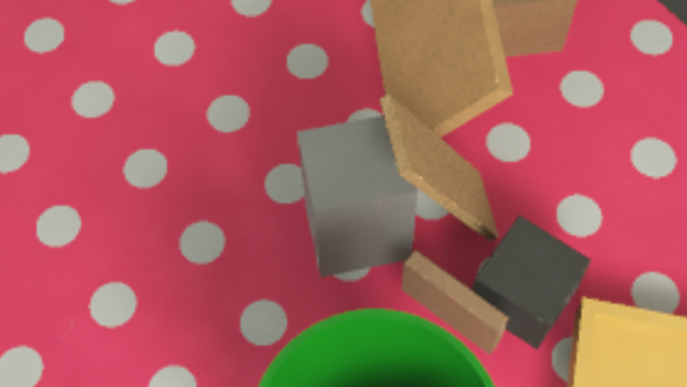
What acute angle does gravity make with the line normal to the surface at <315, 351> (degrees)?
About 88 degrees.
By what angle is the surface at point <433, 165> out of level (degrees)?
About 63 degrees.
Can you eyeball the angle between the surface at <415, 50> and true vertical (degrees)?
About 42 degrees.
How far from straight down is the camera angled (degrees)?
About 25 degrees.
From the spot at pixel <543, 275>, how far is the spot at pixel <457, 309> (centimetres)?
About 5 cm.
